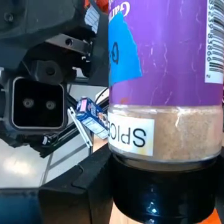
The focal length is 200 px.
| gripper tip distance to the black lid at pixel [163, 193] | 4cm. |
